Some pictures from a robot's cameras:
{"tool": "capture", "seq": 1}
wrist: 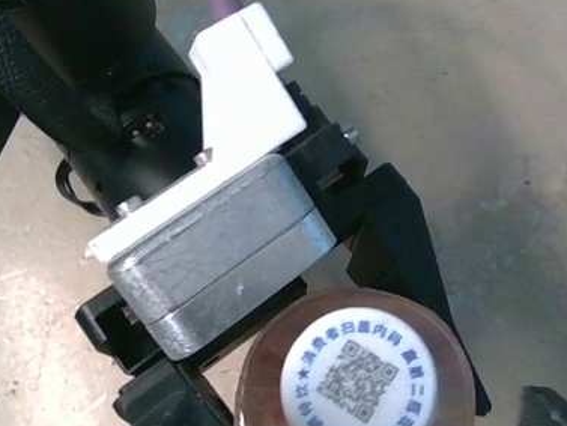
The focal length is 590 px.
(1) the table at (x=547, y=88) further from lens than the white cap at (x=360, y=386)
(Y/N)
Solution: Y
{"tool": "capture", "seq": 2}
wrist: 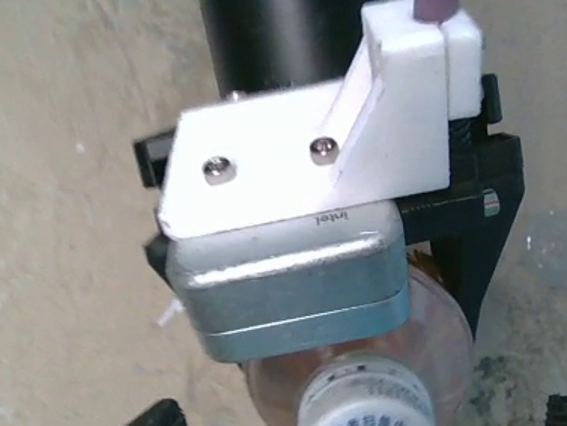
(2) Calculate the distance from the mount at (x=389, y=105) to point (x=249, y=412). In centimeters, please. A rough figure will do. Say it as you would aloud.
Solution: thirty-two centimetres
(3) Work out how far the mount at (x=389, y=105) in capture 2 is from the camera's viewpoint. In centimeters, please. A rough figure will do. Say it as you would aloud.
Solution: nine centimetres
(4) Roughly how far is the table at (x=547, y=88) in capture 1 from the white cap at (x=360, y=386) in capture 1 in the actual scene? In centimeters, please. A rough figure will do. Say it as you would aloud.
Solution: twenty-nine centimetres
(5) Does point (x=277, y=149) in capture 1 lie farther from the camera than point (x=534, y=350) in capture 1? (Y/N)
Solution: N
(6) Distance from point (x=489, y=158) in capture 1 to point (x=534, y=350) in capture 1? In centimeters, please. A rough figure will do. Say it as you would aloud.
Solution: eleven centimetres
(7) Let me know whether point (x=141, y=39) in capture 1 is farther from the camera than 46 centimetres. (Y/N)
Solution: N
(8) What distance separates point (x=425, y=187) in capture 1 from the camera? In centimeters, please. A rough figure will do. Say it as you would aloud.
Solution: thirty-two centimetres
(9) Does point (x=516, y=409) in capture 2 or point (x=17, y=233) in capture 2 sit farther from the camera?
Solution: point (x=516, y=409) in capture 2
